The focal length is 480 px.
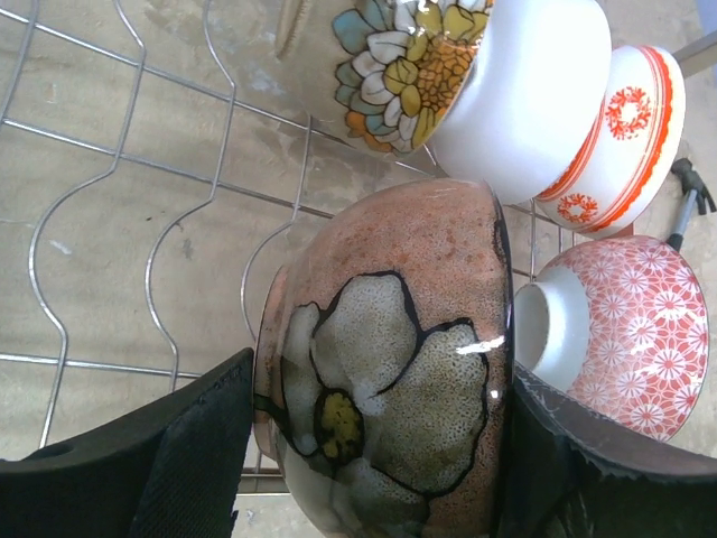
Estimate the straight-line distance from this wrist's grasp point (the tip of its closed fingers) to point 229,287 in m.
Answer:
0.132

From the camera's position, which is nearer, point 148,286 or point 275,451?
point 275,451

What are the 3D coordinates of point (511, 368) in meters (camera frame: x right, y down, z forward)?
(0.033, 0.021, 0.101)

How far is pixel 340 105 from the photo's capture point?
0.196 m

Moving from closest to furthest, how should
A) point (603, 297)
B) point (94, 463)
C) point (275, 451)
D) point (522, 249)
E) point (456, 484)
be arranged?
point (94, 463)
point (456, 484)
point (275, 451)
point (603, 297)
point (522, 249)

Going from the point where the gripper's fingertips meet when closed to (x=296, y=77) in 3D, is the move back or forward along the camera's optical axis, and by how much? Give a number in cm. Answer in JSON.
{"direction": "forward", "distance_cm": 4.9}

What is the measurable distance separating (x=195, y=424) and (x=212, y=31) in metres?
0.247

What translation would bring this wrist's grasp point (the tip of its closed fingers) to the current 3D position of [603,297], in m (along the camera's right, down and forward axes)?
(0.106, -0.013, 0.061)

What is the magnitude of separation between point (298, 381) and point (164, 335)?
0.477ft

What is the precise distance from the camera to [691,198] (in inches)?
17.94

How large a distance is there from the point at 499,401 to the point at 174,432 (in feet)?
0.208

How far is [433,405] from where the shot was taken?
0.329 feet

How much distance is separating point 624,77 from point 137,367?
272 millimetres

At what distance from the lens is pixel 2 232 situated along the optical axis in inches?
8.64

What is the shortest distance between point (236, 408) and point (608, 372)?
165 millimetres

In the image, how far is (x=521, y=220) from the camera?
358 millimetres

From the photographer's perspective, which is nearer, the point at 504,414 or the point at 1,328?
the point at 504,414

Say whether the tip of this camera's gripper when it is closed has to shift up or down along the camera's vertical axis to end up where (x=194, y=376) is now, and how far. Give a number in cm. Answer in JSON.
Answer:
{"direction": "down", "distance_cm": 2.6}

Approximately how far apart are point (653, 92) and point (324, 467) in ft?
0.755

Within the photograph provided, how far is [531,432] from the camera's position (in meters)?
0.086

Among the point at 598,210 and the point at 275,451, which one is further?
the point at 598,210

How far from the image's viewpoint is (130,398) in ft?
0.752

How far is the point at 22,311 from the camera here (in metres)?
0.218

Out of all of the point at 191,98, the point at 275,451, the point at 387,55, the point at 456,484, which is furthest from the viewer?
the point at 191,98

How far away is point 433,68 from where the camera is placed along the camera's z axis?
0.176 metres

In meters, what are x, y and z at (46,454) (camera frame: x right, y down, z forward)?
(-0.052, 0.031, 0.084)

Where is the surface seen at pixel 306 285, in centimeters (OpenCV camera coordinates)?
(-1.3, 0.4, 12.2)
